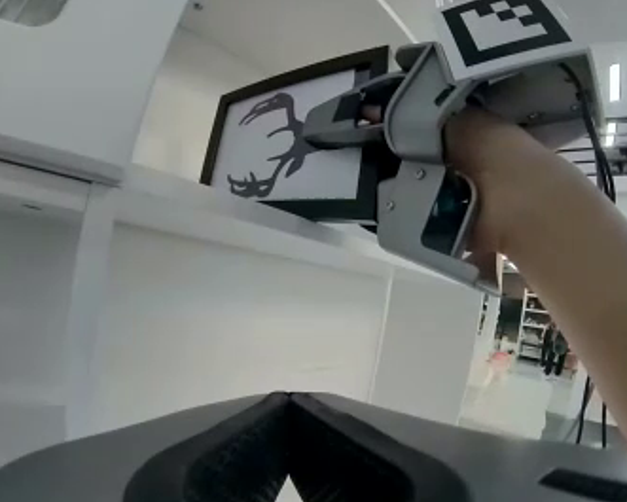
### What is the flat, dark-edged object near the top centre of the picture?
It is a framed picture with a black frame.

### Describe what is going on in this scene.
A person's arm reaches in from the right, working a grey hand-held gripper at a black-framed picture of a deer's head with antlers. The picture rests on a white shelf or unit, and another gripper's dark fingers show at the bottom. Behind, on the right, is a bright indoor space with shelves and someone in dark clothes.

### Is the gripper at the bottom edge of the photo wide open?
No, its tips are together.

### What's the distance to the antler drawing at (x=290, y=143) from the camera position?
244 mm

